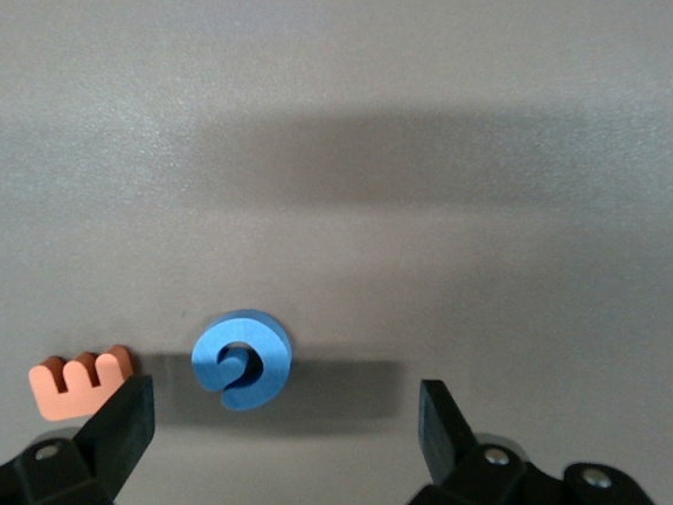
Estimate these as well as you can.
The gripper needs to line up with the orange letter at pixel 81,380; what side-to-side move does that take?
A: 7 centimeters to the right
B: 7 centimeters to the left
B
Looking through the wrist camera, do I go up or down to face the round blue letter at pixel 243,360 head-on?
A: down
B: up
B
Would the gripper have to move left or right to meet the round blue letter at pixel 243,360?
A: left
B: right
A
